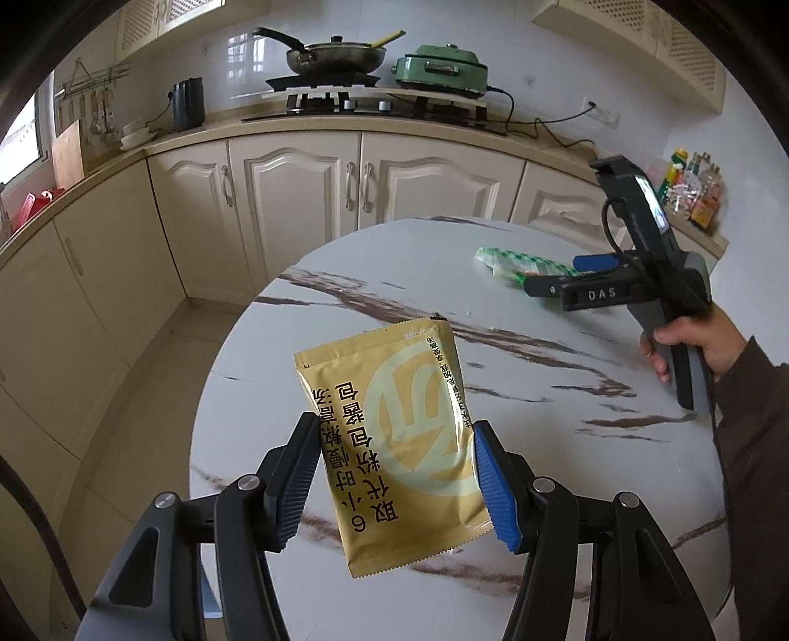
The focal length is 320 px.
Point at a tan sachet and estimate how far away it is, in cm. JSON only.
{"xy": [384, 392], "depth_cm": 11.4}
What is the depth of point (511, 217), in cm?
83.0
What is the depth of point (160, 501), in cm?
6.0
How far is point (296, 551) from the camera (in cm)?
18.7
